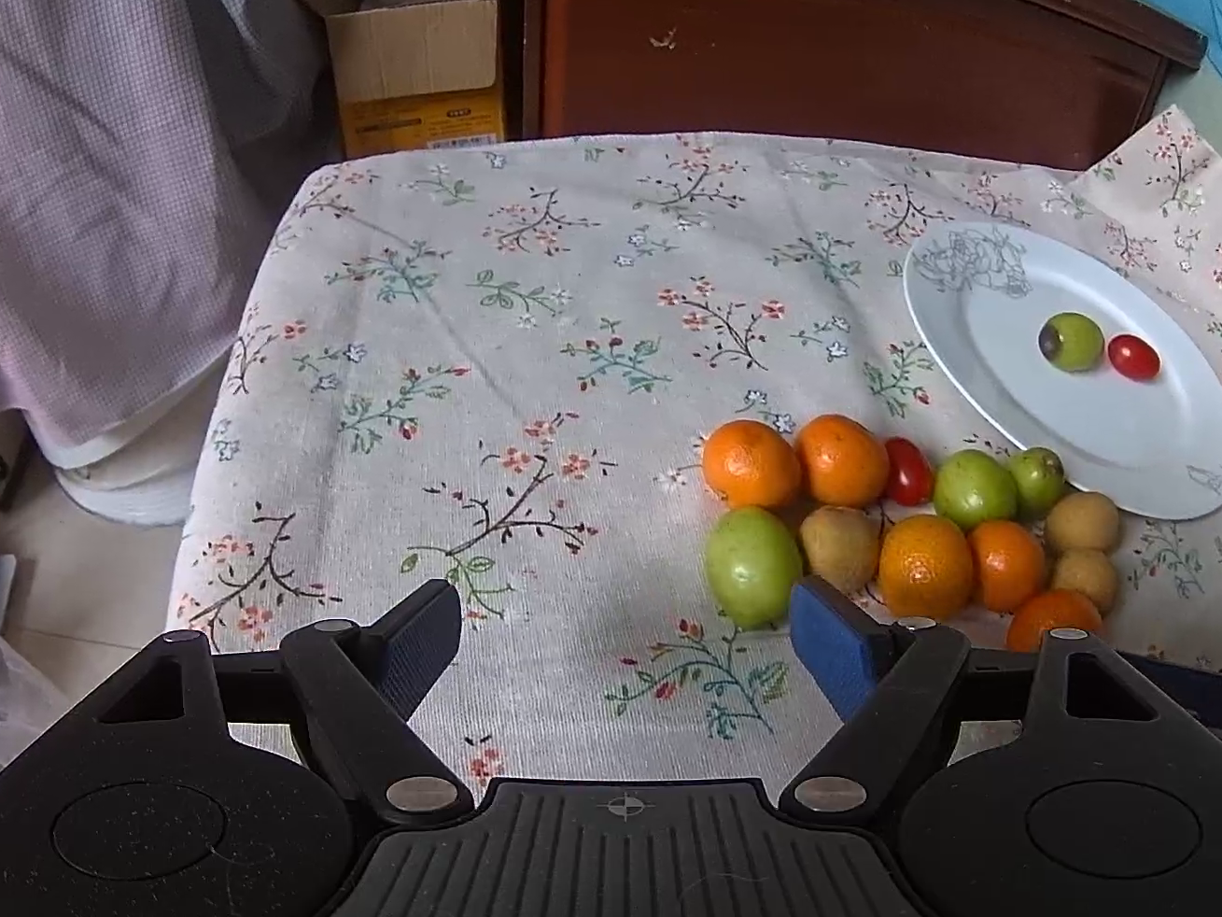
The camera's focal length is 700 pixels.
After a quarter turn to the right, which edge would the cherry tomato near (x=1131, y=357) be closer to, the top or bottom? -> bottom
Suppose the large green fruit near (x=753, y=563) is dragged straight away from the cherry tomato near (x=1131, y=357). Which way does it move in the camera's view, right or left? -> left
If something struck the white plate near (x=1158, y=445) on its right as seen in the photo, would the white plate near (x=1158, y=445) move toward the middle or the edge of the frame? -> the middle
